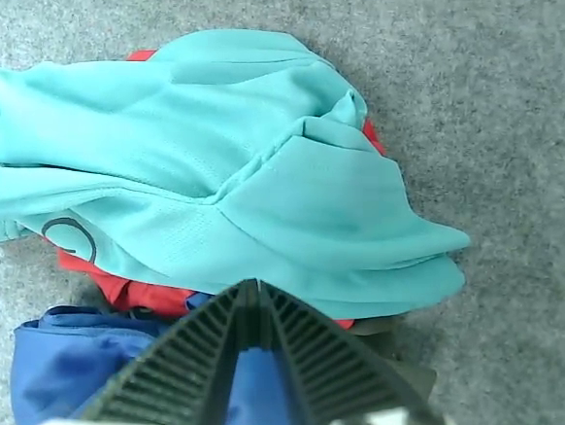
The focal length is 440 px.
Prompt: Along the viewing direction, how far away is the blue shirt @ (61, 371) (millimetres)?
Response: 222 mm

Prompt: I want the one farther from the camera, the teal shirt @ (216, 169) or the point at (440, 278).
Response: the point at (440, 278)

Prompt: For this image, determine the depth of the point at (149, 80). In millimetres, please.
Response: 199 mm

